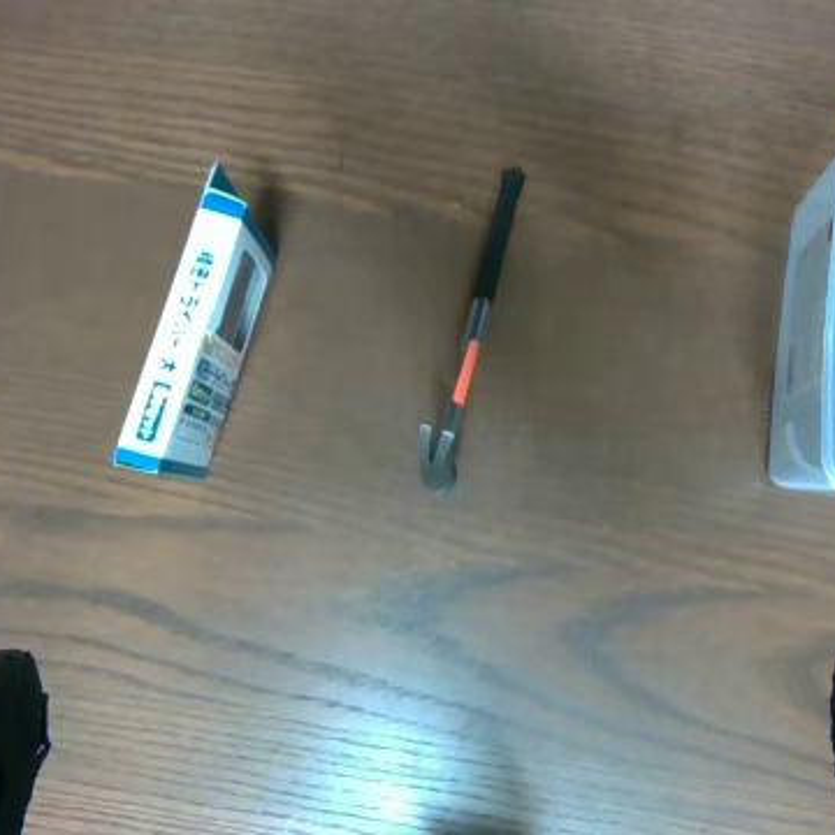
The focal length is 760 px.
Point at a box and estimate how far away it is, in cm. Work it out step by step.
Position in the image: (226, 270)
Edge pixels: (157, 473), (248, 208)
Span in pixels = √((248 - 157)² + (473 - 208)²) = 280 px
Physical span ≈ 13.0 cm
Depth = focal length × physical span / span in pixels = 760 × 13.0 / 280 = 35.3 cm
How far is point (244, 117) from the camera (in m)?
0.443
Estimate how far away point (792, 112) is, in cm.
43.5
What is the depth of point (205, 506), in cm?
40.8
